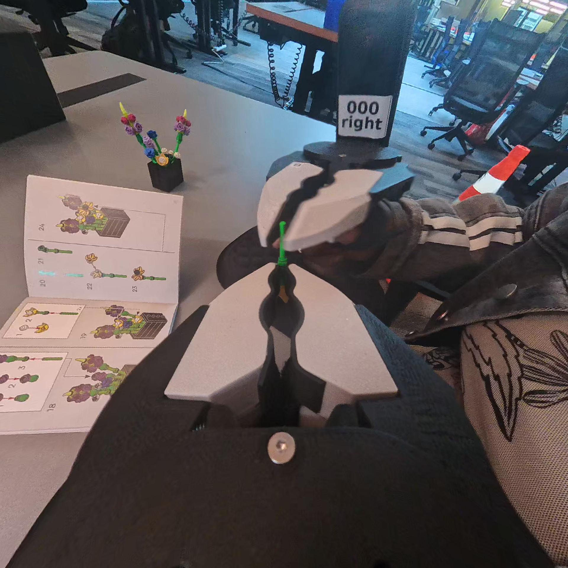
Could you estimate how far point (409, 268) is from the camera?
9.51 inches

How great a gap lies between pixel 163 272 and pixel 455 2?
6970 millimetres

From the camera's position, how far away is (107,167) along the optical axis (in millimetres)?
331

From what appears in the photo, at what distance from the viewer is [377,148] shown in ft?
0.609

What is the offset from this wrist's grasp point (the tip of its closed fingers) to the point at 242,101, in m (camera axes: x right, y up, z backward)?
(-0.103, 0.448, -0.452)

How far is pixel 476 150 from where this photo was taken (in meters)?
3.046

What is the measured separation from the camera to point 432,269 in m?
0.241

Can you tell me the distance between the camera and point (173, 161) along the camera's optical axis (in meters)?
0.314

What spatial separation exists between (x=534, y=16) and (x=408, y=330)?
21.716 ft

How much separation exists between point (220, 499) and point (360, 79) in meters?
0.229

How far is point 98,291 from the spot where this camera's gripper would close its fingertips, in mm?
178

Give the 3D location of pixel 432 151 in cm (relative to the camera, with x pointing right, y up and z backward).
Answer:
(169.1, 151.2, -271.0)

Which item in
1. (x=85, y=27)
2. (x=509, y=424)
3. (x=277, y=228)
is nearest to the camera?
(x=277, y=228)

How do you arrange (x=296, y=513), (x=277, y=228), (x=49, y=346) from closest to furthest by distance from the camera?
(x=296, y=513) → (x=277, y=228) → (x=49, y=346)

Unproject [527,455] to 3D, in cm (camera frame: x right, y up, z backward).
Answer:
(13.3, -9.3, -13.0)

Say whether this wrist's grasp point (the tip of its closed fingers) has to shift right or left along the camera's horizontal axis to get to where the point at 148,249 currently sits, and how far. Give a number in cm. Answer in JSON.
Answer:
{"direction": "left", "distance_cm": 12.1}

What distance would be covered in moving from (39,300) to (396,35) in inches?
12.74

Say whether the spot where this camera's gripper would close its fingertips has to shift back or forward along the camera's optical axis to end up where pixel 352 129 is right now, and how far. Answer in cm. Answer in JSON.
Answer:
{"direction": "forward", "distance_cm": 5.2}

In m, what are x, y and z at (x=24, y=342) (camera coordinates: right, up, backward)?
(-0.195, -0.044, -0.180)

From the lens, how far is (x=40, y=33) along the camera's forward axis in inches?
76.95

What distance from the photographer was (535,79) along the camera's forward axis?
2544mm

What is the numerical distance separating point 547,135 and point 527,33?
983 mm

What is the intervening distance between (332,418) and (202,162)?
1.402 ft

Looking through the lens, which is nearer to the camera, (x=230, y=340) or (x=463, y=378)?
(x=230, y=340)

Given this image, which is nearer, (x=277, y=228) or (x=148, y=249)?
(x=277, y=228)

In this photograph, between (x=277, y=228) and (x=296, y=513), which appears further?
(x=277, y=228)

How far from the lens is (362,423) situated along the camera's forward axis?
5.9 cm
